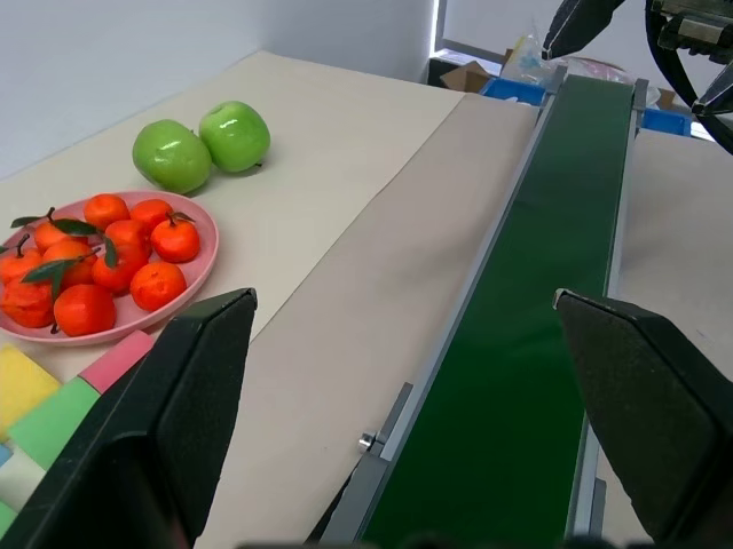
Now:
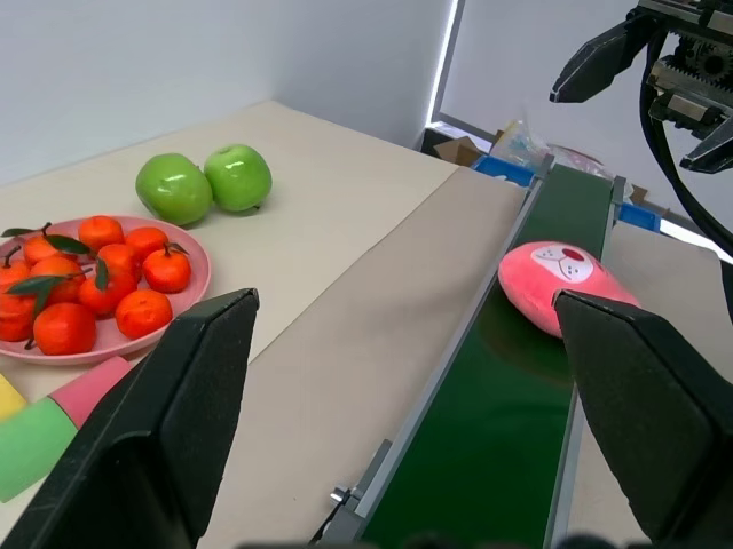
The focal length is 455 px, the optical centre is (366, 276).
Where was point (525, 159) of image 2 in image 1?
[538, 77]
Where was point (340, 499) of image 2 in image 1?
[368, 444]
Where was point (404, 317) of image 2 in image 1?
[419, 259]
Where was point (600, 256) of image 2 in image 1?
[622, 171]
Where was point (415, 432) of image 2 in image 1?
[435, 374]
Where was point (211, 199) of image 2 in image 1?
[210, 162]
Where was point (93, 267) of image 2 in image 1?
[102, 246]
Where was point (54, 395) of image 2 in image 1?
[83, 374]
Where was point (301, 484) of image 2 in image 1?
[329, 434]
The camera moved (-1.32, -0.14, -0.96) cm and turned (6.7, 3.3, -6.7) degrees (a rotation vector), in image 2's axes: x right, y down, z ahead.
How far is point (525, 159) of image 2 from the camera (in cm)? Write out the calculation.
In image 1: (538, 77)
Lens distortion: small
With the camera's turn undone = (538, 77) rotated by (-6.7, -3.3, 6.7) degrees = (520, 159)
Parallax in x = 520 - 525 = -5 px, too small to triangulate
Depth ≈ 118.0 cm
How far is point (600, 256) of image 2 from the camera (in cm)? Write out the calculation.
In image 1: (622, 171)
Lens distortion: small
With the camera's turn undone = (622, 171) rotated by (-6.7, -3.3, 6.7) degrees = (592, 255)
Parallax in x = 592 - 600 = -8 px, too small to triangulate
Depth ≈ 48.0 cm
